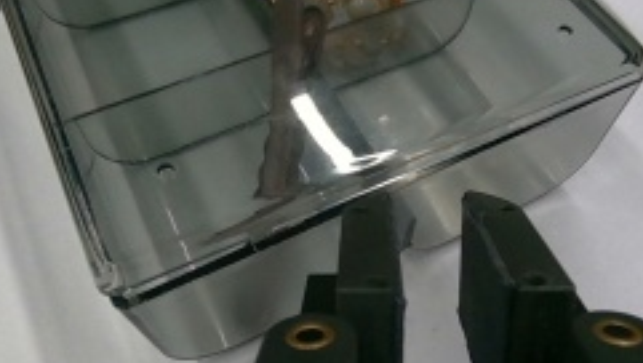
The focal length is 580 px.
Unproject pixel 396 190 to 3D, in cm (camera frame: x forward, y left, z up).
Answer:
(10.0, -1.3, -0.2)

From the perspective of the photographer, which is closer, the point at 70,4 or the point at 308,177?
the point at 308,177

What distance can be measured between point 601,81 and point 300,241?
3.01 inches

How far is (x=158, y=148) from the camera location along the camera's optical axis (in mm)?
168

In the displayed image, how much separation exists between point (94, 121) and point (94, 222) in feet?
0.154

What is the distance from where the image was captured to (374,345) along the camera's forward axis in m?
0.072

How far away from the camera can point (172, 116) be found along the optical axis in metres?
0.159

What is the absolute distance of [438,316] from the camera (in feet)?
0.472

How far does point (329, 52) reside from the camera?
16.6cm

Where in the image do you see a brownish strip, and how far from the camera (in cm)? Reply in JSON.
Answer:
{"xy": [289, 92], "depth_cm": 17.1}

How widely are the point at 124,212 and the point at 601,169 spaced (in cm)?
13.8

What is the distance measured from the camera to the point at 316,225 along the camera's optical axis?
10.4 cm

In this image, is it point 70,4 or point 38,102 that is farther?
point 70,4

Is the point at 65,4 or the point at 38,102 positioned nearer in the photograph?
the point at 38,102

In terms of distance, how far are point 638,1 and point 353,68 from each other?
0.386 feet

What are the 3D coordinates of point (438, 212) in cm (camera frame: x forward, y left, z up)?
(12.0, -2.5, -0.6)

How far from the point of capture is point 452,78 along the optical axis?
0.603 ft

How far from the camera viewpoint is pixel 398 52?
0.180 metres
